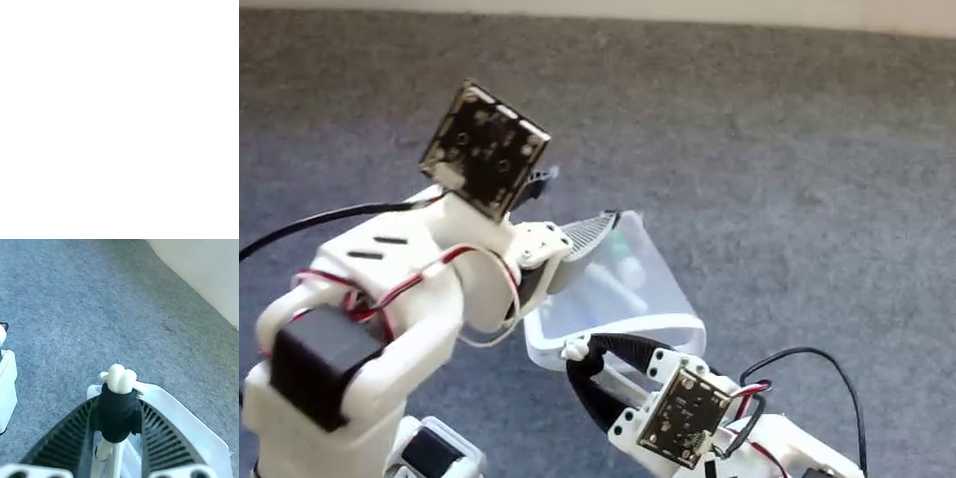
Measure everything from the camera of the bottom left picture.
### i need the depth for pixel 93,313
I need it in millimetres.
413 millimetres

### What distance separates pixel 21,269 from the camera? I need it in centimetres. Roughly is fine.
44 centimetres

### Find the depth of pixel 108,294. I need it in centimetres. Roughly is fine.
47 centimetres

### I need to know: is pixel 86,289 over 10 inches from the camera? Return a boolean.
true

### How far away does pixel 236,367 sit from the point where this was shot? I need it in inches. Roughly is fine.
17 inches

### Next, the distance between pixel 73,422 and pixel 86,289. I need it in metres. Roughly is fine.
0.39 metres

